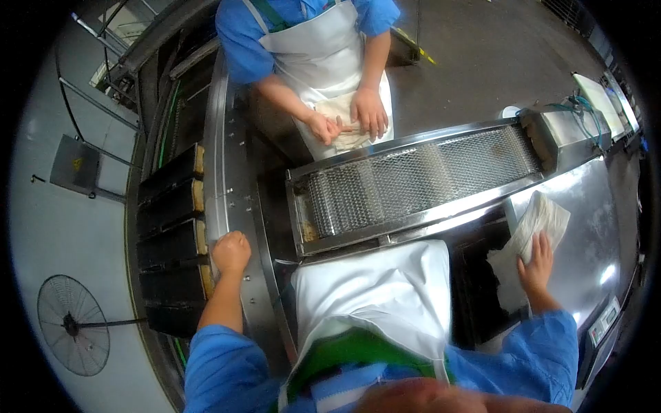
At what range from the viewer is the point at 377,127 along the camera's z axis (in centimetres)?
59.4

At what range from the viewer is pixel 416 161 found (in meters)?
0.460

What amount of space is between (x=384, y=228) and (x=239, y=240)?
327mm

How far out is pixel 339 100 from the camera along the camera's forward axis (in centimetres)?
61.4

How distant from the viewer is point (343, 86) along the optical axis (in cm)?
58.1

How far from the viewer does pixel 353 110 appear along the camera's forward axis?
1.954 ft

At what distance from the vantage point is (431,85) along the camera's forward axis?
1.345m

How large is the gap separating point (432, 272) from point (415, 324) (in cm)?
16.3

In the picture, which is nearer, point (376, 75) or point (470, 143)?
point (470, 143)

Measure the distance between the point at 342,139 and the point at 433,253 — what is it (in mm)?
437

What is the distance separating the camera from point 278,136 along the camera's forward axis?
92.6cm

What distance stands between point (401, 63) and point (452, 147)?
1.419m

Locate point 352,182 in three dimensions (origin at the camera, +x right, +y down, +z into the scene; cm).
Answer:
(5.1, -5.6, 48.5)

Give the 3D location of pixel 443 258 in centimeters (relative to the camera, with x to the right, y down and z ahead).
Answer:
(33.3, 15.3, 54.3)

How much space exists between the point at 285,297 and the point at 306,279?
0.480 metres

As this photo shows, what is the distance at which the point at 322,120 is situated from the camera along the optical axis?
1.846 ft

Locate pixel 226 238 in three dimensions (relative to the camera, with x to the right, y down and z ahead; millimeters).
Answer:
(-235, 71, 437)

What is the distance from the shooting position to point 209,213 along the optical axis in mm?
474

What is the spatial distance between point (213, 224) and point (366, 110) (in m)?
0.525

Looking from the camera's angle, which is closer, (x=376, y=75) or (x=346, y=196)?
(x=346, y=196)
